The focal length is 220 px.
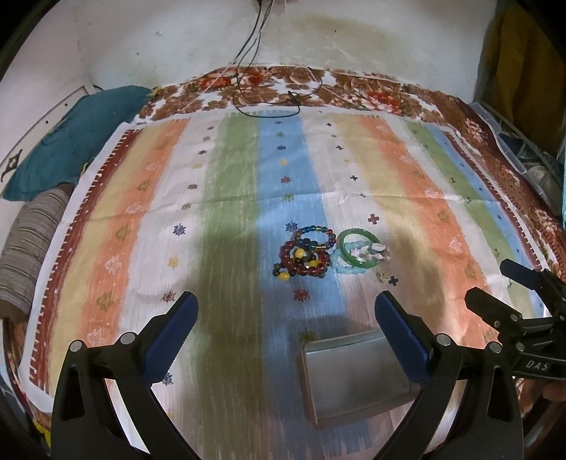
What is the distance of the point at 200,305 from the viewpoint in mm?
265

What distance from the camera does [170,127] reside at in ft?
1.81

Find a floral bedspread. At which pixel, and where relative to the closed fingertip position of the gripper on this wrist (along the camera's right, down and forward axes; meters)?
(354, 88), offset (0.271, -0.616, 0.574)

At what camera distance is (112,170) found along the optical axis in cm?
44.2

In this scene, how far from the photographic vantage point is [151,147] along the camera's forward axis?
0.49 meters

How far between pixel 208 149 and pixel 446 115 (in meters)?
1.03

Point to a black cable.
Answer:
[269, 103]

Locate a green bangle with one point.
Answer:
(359, 249)

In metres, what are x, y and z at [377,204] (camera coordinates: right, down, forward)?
(0.172, -0.056, 0.386)

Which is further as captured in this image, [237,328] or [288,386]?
[237,328]

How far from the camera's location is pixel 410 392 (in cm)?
19.3

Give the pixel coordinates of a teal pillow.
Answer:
(78,138)

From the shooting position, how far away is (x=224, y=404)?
0.19m

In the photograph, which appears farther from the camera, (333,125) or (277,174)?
(333,125)

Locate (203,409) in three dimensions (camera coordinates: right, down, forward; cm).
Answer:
(-9.9, 20.9, 18.2)

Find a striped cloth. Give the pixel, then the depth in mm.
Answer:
(226, 212), 365 mm

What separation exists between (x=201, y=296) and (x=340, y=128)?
0.55m

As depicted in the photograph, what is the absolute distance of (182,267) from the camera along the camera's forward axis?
29.7cm

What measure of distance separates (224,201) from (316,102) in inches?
21.12

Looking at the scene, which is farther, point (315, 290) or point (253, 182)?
point (253, 182)

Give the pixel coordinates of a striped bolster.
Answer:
(25, 248)

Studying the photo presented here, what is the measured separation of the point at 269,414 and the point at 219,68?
3.568 feet

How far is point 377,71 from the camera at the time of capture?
2.427ft
